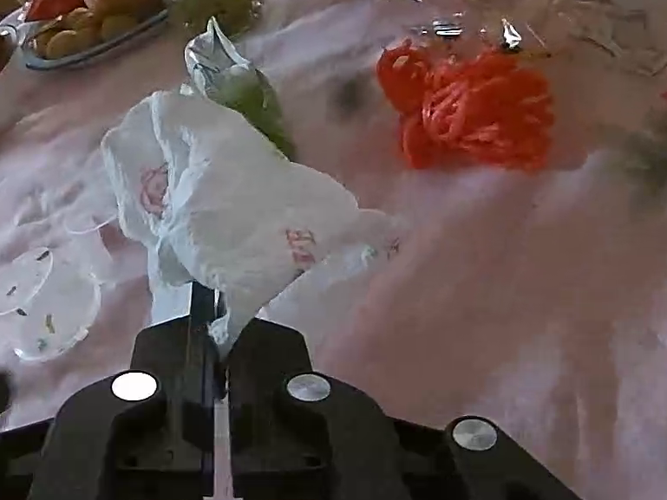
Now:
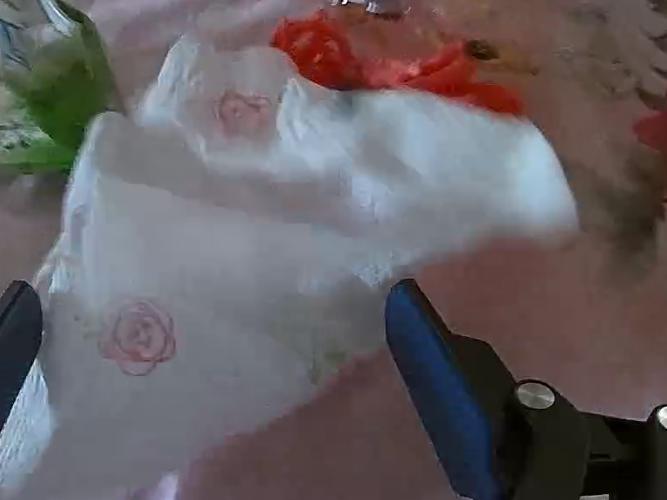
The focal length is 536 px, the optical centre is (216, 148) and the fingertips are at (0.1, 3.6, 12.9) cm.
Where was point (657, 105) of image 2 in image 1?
out of view
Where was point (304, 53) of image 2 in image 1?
[402, 72]
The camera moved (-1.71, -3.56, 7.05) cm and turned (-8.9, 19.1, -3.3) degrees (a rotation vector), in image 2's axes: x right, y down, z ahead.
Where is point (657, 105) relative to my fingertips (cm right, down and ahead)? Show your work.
Match in image 1: out of view, so can't triangulate
Estimated depth ≈ 14.5 cm
Right of the camera ≈ 16.1 cm
Down from the camera ≈ -1.6 cm
Offset = (right, down, depth) − fingertips = (16.1, -1.6, 14.5) − (0.1, 3.6, 12.9) = (16.0, -5.2, 1.6) cm
Between the fingers? no
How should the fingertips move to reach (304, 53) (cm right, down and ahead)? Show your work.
Match in image 1: (402, 72)
Lens distortion: too large to triangulate
Estimated depth ≈ 13.5 cm
Right of the camera = (x − centre x) × depth / focal length = (304 − 216) × 13.5 / 536 = 2.2 cm
Down from the camera = (y − centre y) × depth / focal length = (53 − 148) × 13.5 / 536 = -2.4 cm
Offset = (right, down, depth) − fingertips = (2.2, -2.4, 13.5) − (0.1, 3.6, 12.9) = (2.1, -6.0, 0.6) cm
Between the fingers? no
